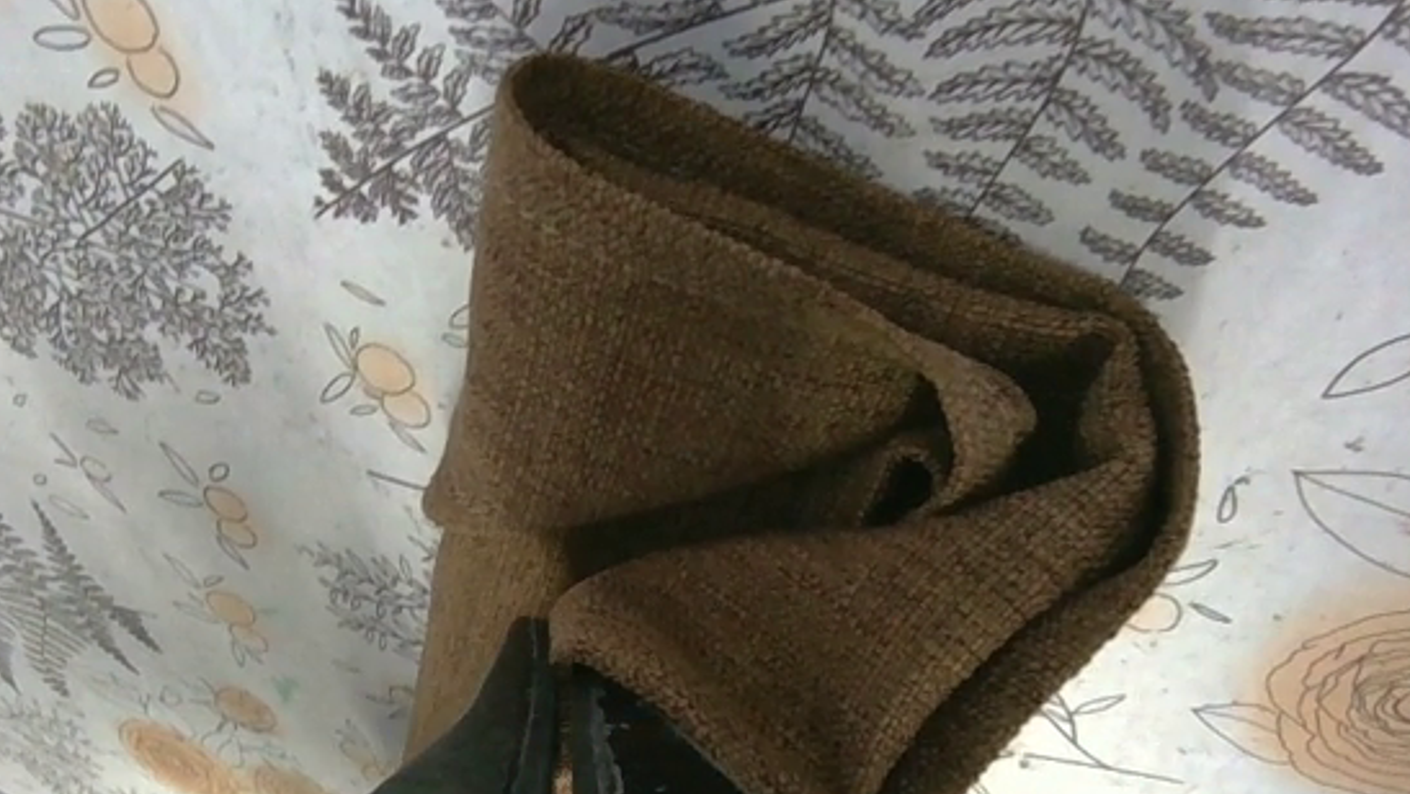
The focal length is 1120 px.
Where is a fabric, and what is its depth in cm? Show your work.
Location: (823, 452)
Edges: (465, 388), (1171, 562)
Size in pixels = √((1171 − 465)² + (562 − 388)²) = 727 px
Real size ≈ 8.5 cm
Distance from the camera = focal length × real size ÷ size in pixels = 1120 × 8.5 ÷ 727 = 13.1 cm
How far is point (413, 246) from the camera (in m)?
0.15
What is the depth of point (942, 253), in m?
0.12
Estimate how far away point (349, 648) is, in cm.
23.7
